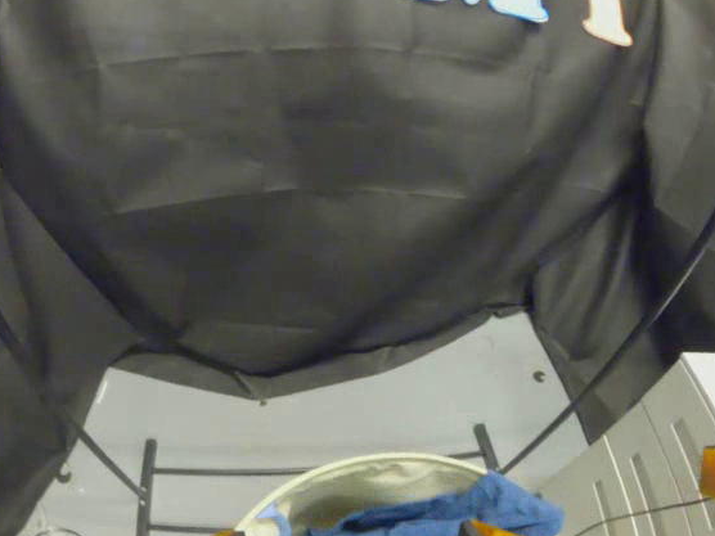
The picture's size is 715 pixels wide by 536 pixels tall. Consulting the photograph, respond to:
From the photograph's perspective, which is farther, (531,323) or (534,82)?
(531,323)

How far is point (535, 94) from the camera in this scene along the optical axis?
0.67 m

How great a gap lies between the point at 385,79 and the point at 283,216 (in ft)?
1.12

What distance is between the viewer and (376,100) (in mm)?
673

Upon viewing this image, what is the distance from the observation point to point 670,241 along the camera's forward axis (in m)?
0.81

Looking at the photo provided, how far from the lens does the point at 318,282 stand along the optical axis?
33.45 inches

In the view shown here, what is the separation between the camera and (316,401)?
920 mm

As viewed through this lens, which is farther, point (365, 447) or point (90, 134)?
point (365, 447)

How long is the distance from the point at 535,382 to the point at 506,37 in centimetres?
100.0

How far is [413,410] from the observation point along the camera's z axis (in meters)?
0.95

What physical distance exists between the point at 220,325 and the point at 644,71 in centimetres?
113.5

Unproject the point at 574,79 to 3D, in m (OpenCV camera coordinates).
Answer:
(0.414, -0.438, 0.643)

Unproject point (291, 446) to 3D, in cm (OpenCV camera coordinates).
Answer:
(-14.9, 44.7, 82.4)

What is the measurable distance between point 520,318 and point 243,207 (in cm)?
93.7

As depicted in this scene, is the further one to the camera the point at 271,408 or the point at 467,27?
the point at 271,408

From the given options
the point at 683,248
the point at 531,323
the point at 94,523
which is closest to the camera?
the point at 94,523

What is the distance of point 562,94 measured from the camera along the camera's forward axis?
66.5 cm

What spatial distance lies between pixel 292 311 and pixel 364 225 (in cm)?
27.1

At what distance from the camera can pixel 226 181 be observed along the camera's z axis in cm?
72.2

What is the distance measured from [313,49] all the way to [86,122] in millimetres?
433

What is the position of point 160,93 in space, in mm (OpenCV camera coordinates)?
(-339, -366, 608)

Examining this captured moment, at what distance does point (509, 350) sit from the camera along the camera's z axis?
1137 millimetres

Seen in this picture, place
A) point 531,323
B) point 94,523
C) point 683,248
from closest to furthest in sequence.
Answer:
point 94,523, point 683,248, point 531,323
